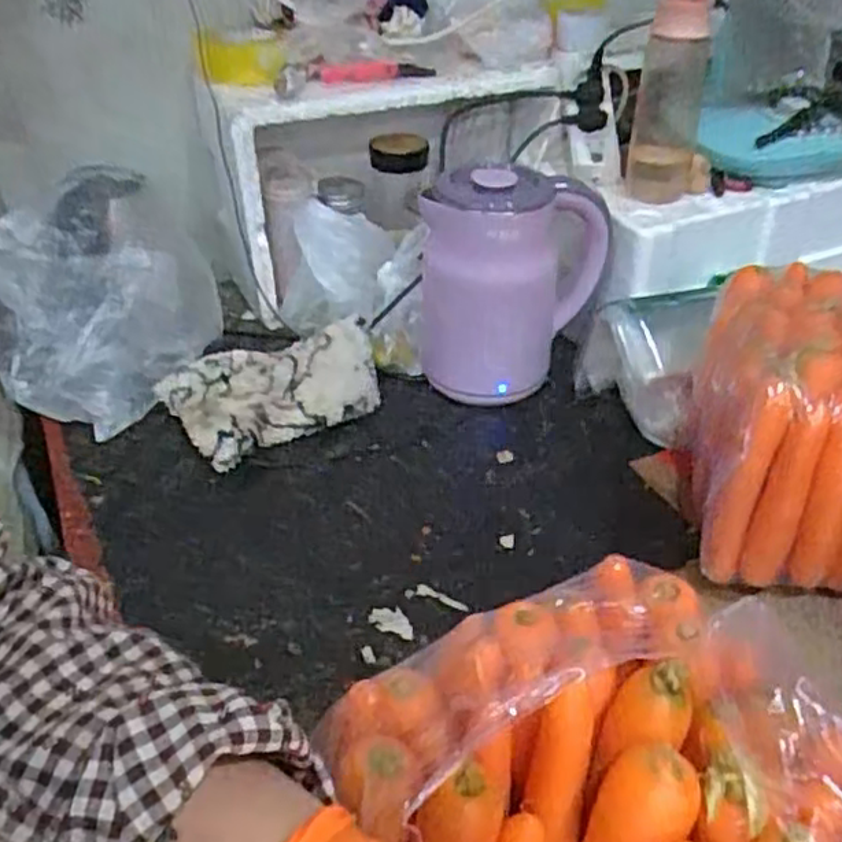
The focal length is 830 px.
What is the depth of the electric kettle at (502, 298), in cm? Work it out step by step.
Opposite edges: (501, 163), (501, 405)
Actual span ≈ 27.3 cm
Apparent span = 405 - 163 = 242 px
Depth = focal length · actual span / apparent span = 830 · 27.3 / 242 = 93.6 cm
